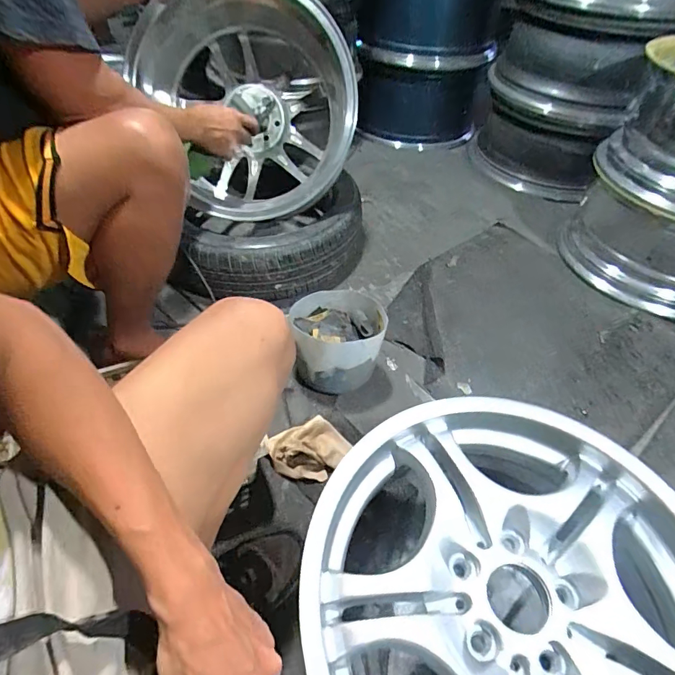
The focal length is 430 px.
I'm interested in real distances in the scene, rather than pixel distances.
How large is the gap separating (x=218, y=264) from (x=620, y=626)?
858 millimetres

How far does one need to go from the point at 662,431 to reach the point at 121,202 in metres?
0.977

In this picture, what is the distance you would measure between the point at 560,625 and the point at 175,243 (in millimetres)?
669

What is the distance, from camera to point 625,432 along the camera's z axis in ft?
2.624

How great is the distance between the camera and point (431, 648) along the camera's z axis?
41.7 centimetres

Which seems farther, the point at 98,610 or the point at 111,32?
the point at 111,32

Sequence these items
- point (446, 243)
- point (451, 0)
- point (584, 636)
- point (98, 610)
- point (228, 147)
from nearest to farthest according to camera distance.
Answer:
1. point (98, 610)
2. point (584, 636)
3. point (228, 147)
4. point (446, 243)
5. point (451, 0)

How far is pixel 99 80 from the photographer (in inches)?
21.68

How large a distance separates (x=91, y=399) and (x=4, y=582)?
0.136 metres

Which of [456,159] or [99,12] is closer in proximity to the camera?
[99,12]

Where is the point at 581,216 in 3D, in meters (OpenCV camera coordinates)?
(0.645, -0.320, 1.137)

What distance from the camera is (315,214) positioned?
1.210 m

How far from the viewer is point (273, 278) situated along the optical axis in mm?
942

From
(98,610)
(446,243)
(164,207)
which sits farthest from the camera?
(446,243)

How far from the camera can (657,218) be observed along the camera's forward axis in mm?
981

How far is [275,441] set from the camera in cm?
74.6

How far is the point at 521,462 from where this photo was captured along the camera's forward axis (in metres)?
0.601

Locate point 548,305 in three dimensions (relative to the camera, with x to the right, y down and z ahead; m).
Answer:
(0.501, -0.076, 1.018)

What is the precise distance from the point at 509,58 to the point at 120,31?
3.642 ft

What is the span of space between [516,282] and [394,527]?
2.304 feet

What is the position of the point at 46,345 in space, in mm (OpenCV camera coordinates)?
(-202, 5, 299)

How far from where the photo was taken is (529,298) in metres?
1.042

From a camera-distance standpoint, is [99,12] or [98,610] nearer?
[98,610]
